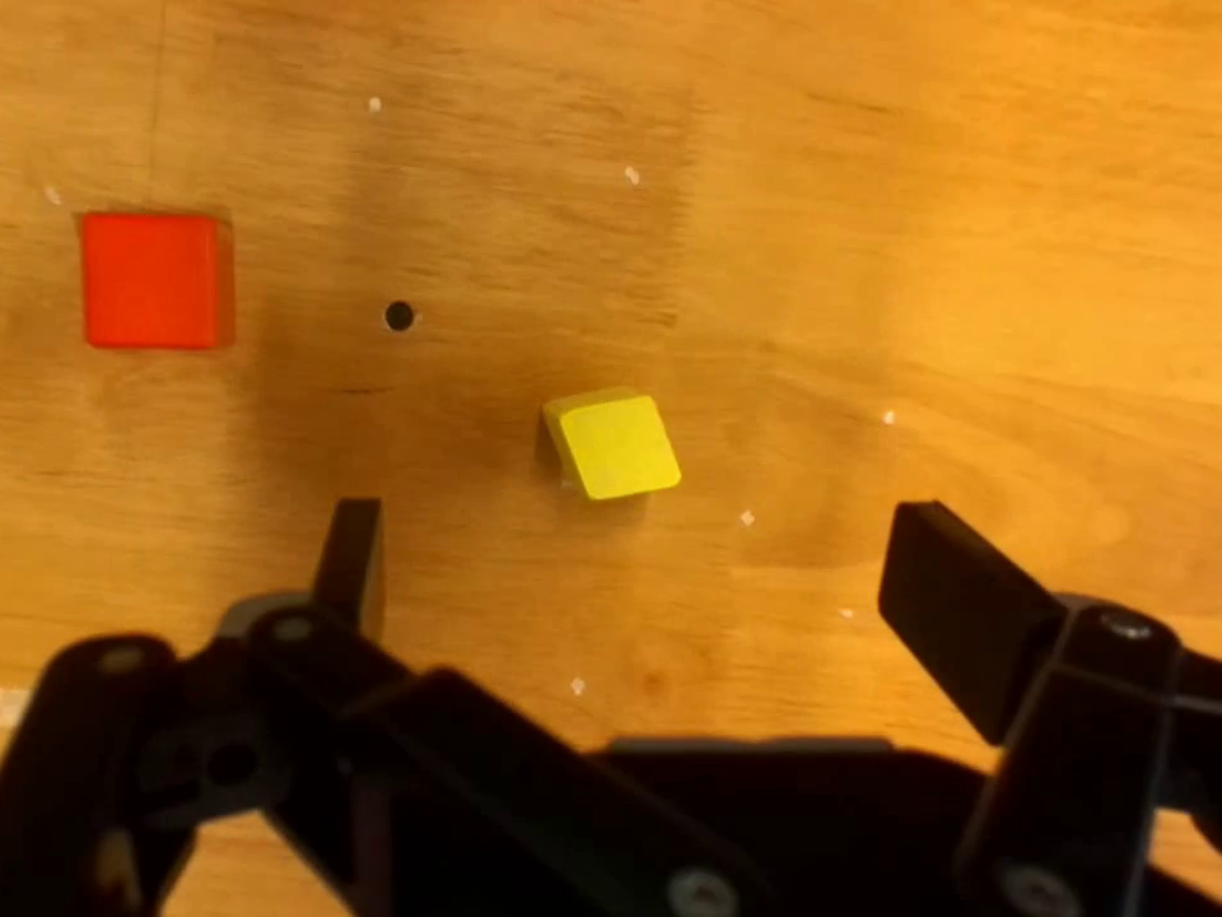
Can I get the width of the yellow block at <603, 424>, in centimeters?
Approximately 3.5 cm
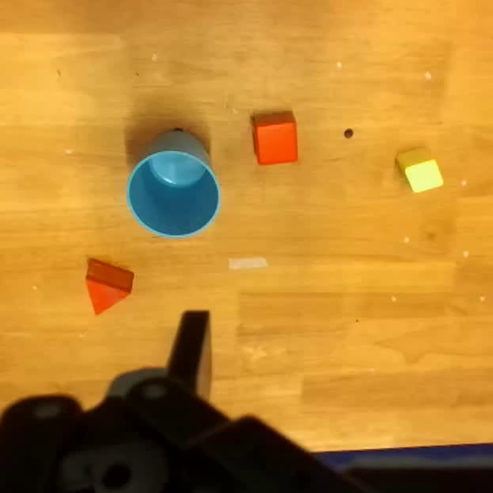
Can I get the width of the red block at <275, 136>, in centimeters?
Approximately 3.9 cm
